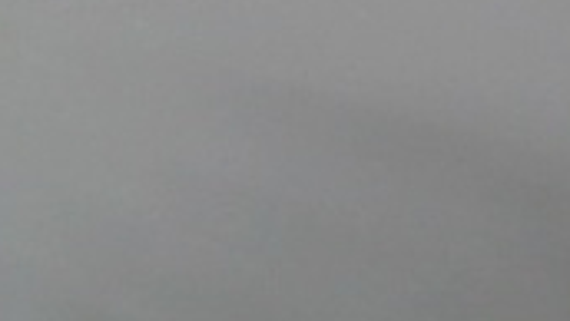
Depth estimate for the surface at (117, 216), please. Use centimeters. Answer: 13.4 centimeters
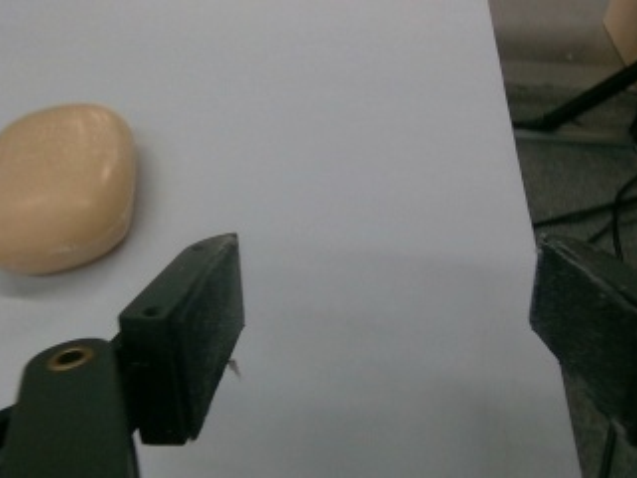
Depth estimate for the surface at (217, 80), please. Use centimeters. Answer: 25.4 centimeters
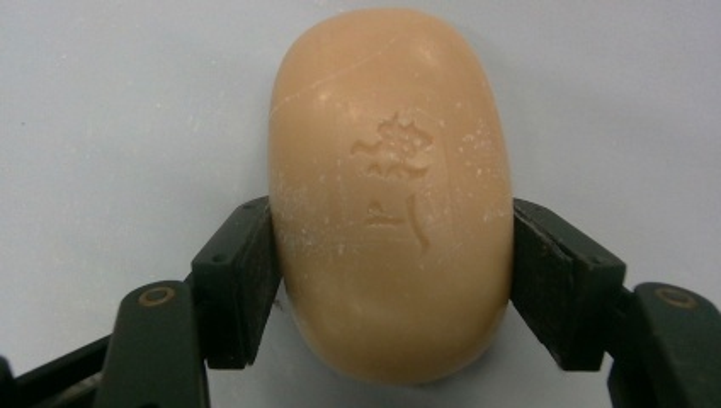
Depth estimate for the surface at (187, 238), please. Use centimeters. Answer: 10.3 centimeters
